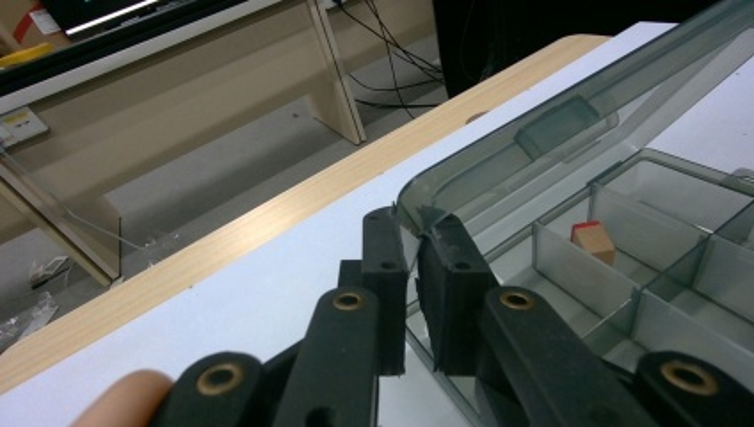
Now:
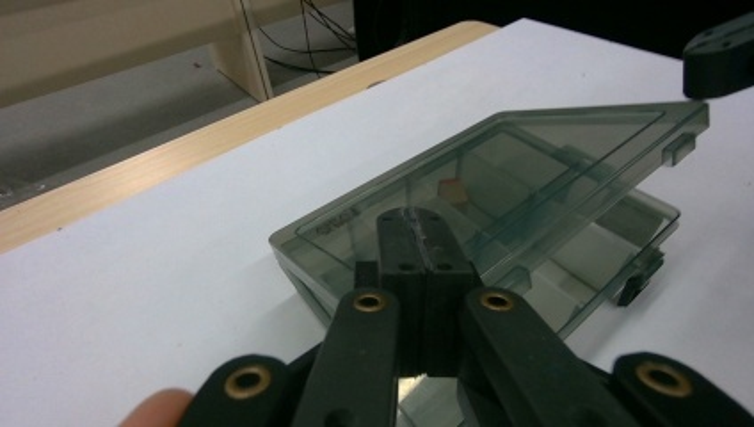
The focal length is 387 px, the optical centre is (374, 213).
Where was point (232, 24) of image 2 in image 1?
[324, 74]
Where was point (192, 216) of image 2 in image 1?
[305, 271]
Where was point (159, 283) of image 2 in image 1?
[278, 343]
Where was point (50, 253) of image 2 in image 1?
[184, 311]
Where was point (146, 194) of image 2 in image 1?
[262, 250]
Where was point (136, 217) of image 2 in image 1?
[254, 274]
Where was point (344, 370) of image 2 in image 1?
on the gripper
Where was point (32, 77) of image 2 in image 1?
[169, 144]
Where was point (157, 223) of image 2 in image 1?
[273, 279]
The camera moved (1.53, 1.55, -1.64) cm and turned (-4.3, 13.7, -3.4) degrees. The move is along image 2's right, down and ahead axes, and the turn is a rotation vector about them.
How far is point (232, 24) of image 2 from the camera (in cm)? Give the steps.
Same point in image 1: (324, 74)
Lens distortion: small
Corrected for the turn = (324, 74) rotated by (4.3, -13.7, 3.4) degrees = (232, 24)
Shift in x = 232 - 232 = 0 px, too small to triangulate
Depth by eye ≈ 151.6 cm
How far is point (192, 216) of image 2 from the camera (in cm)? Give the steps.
Same point in image 1: (305, 271)
Lens distortion: small
Corrected for the turn = (305, 271) rotated by (4.3, -13.7, 3.4) degrees = (202, 237)
Shift in y = 237 - 216 = 21 px
Pixels from centre = 237 - 213 = 24 px
Depth = (focal length × move down - pixels from centre × move ahead) / shift = (387 × 1.55 - 24 × (-1.64)) / 21 = (599.85 - (-39.36)) / 21 = 639.21 / 21 = 30.4 cm
